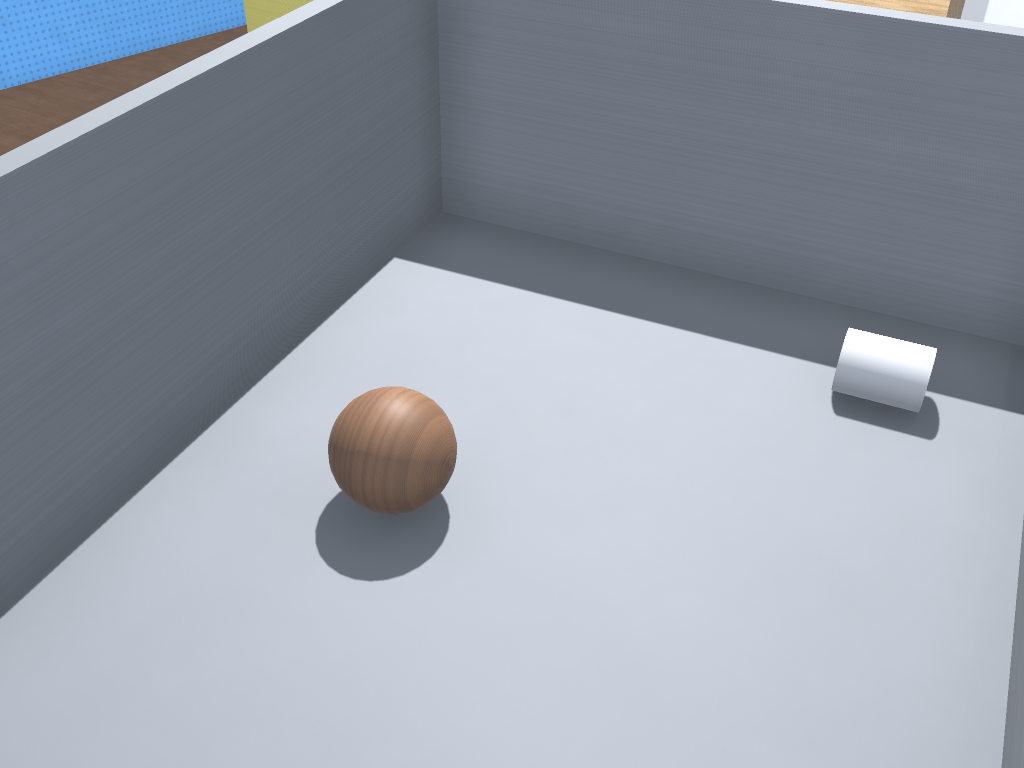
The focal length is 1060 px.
The ball @ column 392, row 450: less than 30 centimetres from camera? Format: JSON
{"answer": false}
Camera-to-point at column 1000, row 96 range? Report lengths in centimeters. Format: JSON
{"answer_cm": 52.9}
Need to know the nearer one: the cylinder @ column 884, row 369 or the point at column 487, row 748. Format: JSON
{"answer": "point at column 487, row 748"}
Is the point at column 997, row 14 nearer than 140 centimetres to the camera or not? Format: JSON
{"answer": false}
